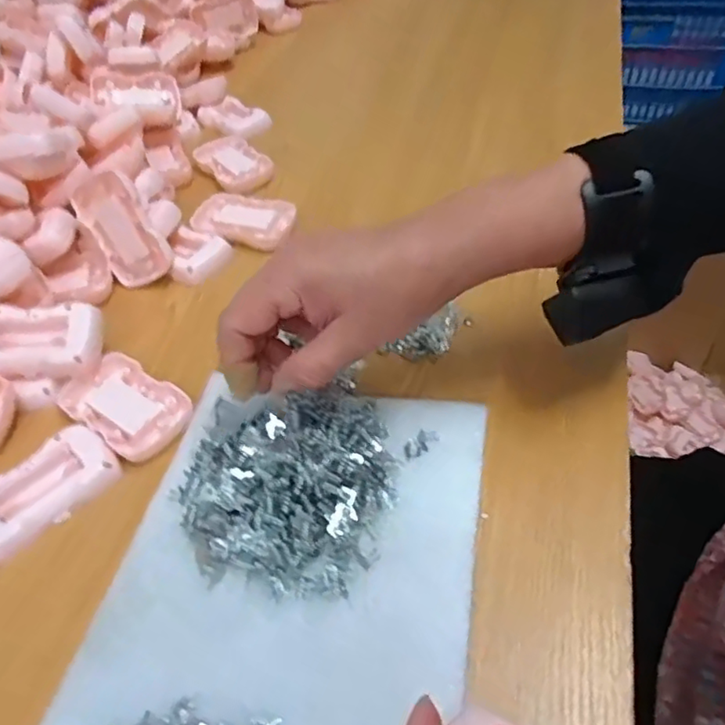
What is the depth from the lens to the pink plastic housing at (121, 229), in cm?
48.1
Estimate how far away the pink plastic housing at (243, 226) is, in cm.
53.2
